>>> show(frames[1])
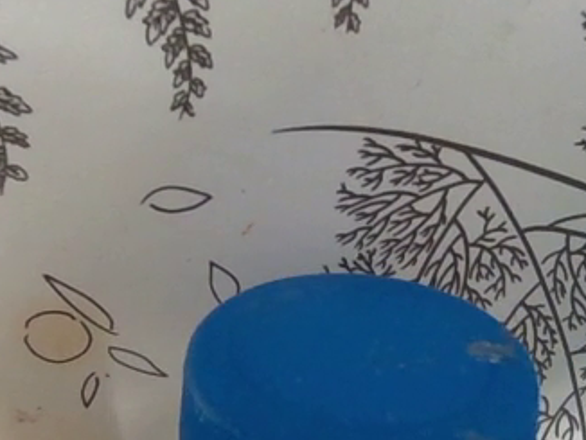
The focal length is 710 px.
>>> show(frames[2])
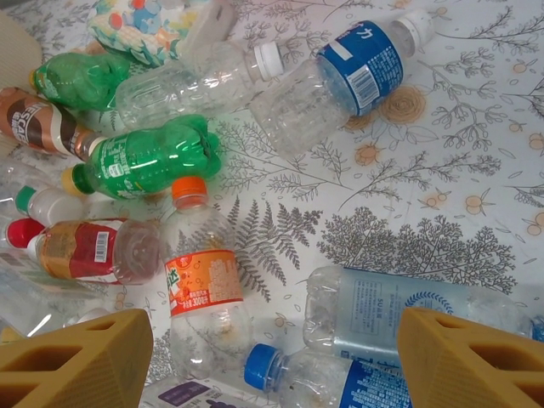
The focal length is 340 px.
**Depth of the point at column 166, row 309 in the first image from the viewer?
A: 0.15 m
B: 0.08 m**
B

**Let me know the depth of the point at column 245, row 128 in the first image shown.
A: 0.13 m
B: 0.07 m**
B

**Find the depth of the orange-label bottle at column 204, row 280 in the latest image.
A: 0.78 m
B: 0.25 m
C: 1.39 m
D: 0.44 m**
B

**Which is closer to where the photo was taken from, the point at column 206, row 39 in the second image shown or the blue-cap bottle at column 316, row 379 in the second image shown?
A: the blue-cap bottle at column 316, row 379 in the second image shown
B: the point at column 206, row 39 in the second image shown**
A

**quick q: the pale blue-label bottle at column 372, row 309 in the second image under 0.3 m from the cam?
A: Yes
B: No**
A

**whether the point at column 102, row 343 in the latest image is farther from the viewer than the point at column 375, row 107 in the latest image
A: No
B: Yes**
A

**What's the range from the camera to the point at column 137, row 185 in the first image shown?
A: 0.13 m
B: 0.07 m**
B

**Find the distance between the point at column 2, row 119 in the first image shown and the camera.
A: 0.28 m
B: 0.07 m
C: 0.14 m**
B

